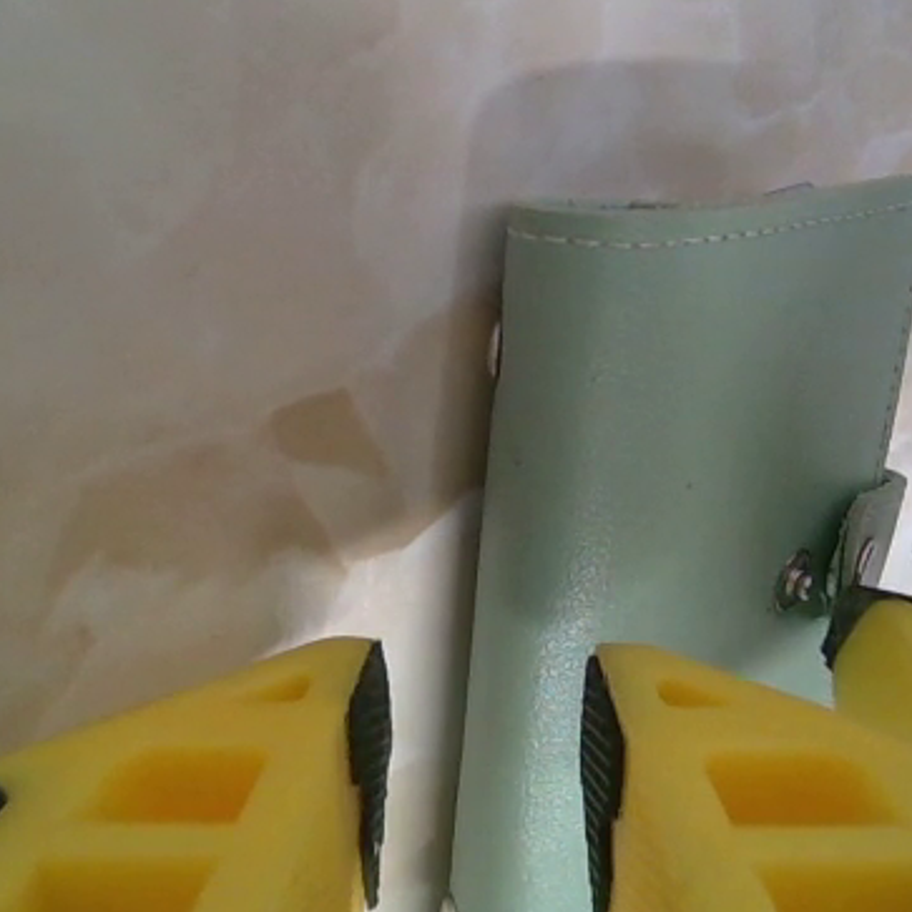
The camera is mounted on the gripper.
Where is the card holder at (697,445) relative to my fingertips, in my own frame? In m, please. The move that takes the tool tip to the card holder at (697,445), in its own frame, is 0.023m right, 0.012m up and 0.023m forward.
